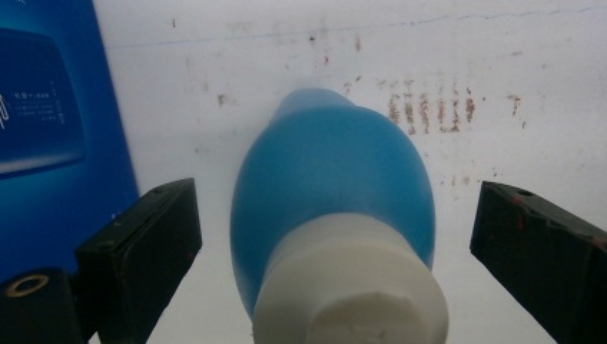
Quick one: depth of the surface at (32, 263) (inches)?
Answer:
about 5.7 inches
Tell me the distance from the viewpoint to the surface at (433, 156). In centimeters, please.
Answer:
about 24.0 centimeters
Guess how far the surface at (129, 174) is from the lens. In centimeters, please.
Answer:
about 22.9 centimeters
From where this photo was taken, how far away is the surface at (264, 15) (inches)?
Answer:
about 8.2 inches
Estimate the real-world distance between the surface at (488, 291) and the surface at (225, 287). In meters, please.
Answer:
about 0.234 meters
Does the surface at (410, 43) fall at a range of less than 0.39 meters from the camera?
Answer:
yep
